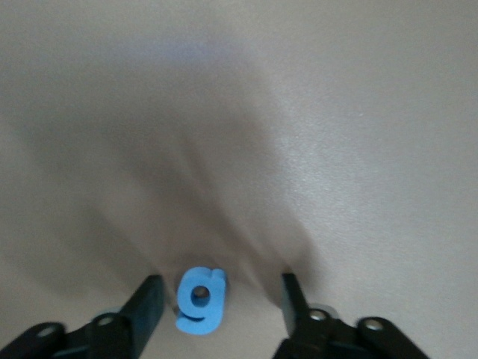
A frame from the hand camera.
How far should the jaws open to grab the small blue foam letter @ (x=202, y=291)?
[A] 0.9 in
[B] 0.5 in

A

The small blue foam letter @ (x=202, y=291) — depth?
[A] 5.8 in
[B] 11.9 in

A

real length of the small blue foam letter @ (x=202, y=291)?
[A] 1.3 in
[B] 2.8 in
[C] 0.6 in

A

